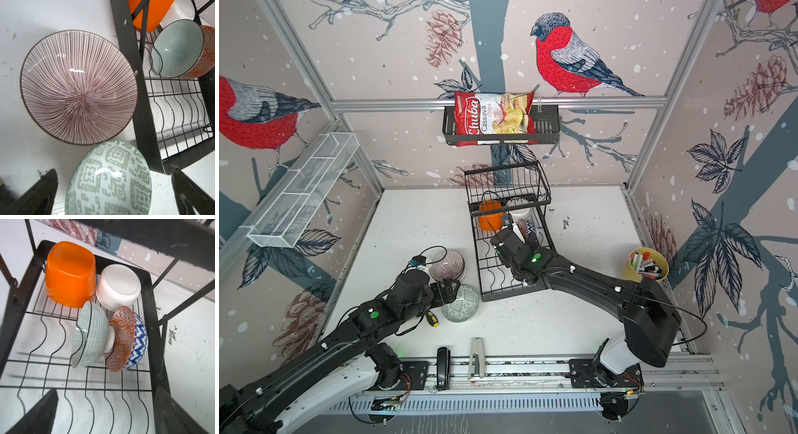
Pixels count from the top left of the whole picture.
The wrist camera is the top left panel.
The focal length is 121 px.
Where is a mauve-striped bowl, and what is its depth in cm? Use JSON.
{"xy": [78, 87], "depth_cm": 16.5}
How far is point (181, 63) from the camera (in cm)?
26.8
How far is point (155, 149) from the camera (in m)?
0.184
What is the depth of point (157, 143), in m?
0.179
